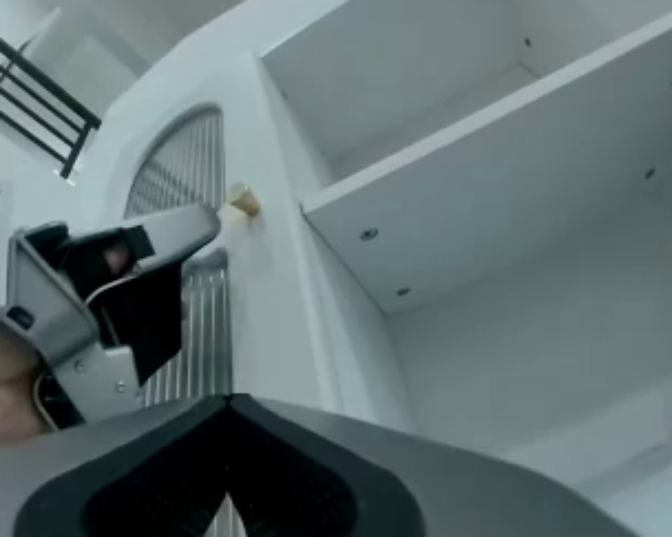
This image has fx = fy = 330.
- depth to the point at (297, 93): 480 millimeters
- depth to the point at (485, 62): 511 millimeters
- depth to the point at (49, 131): 1465 millimeters
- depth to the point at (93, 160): 1412 millimeters
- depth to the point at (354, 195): 248 millimeters
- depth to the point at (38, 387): 108 millimeters
